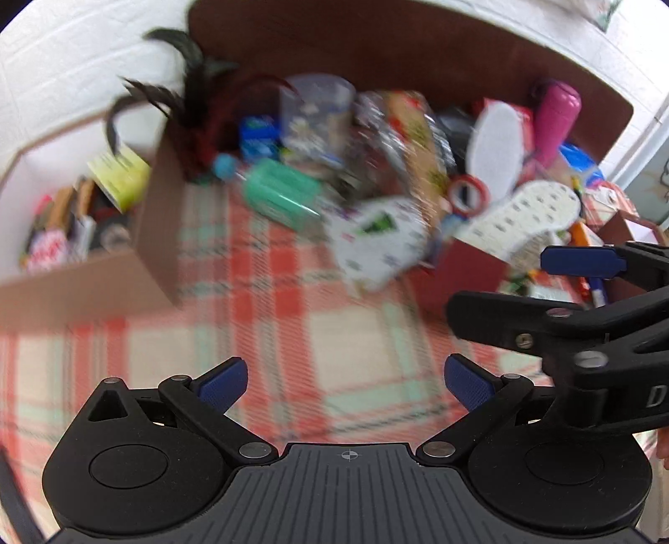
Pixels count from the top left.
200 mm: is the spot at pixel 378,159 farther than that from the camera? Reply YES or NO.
YES
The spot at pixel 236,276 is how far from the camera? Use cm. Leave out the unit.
32.3
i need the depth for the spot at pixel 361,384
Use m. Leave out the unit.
0.291
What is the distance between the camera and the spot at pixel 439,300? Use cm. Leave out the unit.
30.7
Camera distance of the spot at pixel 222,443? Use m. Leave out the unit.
0.062
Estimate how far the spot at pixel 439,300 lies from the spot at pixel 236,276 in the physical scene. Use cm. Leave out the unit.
21.4
